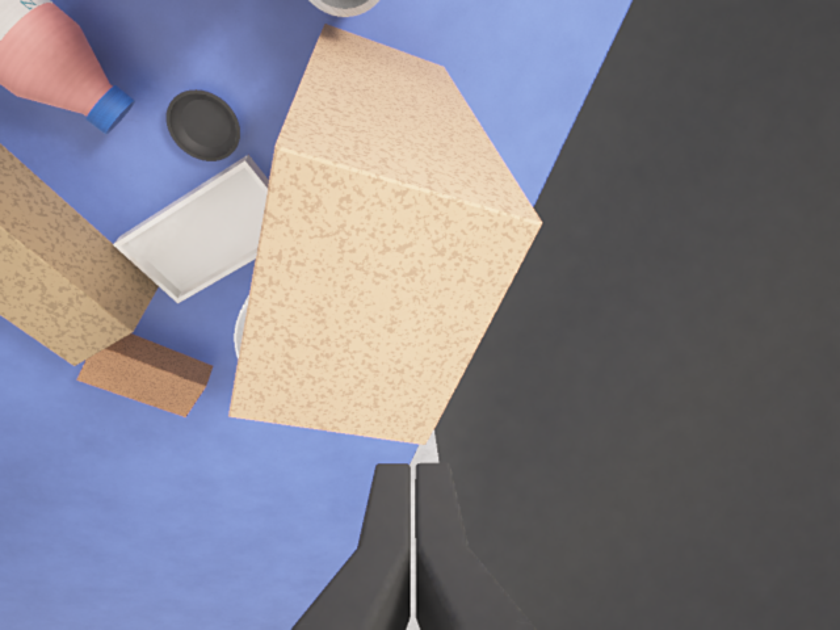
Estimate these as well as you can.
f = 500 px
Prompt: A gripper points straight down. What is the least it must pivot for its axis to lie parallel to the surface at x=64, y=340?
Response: 90 degrees

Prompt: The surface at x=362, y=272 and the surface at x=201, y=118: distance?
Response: 27.1 cm

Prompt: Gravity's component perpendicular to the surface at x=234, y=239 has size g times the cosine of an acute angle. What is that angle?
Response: 0 degrees

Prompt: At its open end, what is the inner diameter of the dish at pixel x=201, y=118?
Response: 4.5 cm

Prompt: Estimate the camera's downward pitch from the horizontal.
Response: 52 degrees

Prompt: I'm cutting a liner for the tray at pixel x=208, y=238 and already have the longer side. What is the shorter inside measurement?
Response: 6.2 cm

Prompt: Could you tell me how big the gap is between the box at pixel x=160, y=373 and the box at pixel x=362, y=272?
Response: 21.8 cm

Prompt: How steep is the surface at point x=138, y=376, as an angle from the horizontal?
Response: 0 degrees

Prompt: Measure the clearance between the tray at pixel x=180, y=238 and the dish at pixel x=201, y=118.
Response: 0.8 cm

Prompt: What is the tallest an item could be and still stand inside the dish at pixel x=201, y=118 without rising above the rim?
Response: 0.7 cm

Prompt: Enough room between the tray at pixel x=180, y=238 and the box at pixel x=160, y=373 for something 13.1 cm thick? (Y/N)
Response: N

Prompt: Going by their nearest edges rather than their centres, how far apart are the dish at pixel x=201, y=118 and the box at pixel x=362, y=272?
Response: 4.2 cm

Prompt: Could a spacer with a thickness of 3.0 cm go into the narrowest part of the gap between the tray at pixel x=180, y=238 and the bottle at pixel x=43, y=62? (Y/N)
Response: Y

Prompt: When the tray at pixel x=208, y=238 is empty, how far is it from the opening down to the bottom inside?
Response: 1.0 cm

